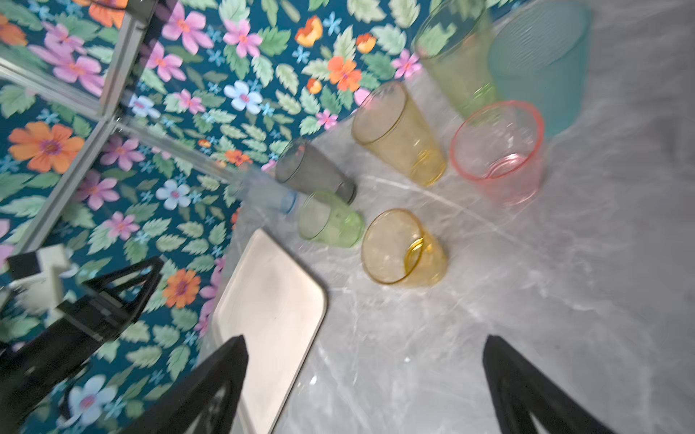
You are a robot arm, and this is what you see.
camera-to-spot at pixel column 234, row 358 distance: 9 centimeters
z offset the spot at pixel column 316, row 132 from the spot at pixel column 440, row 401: 44 centimeters
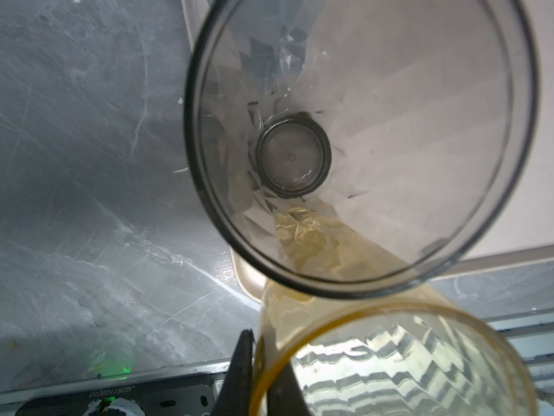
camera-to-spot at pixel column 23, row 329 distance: 21 centimeters
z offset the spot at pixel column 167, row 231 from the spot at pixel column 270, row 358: 13 centimeters
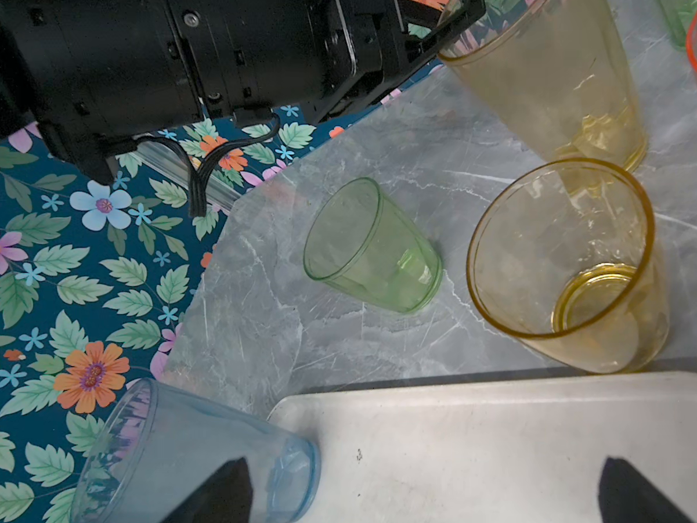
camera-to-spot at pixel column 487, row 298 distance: 18 centimeters
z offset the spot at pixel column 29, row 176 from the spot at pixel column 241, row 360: 21 centimeters
